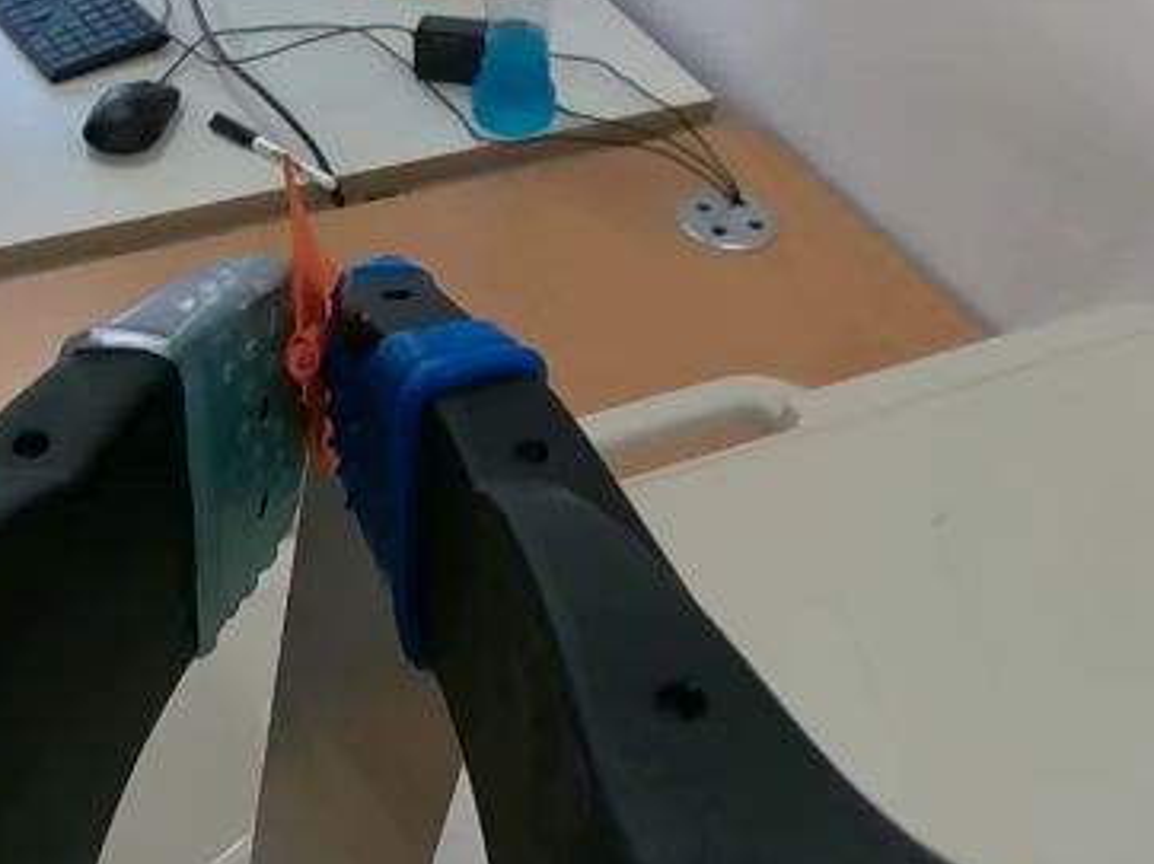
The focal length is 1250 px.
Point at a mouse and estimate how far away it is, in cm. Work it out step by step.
Location: (135, 116)
Edges: (87, 119), (173, 119)
Size in the image = 173 - 87 = 86 px
Physical size ~ 6.6 cm
Distance = focal length * physical size / size in the image = 1250 * 6.6 / 86 = 95.9 cm
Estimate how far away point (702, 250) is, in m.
0.915
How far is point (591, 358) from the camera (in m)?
0.826
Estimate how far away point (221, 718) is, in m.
0.380
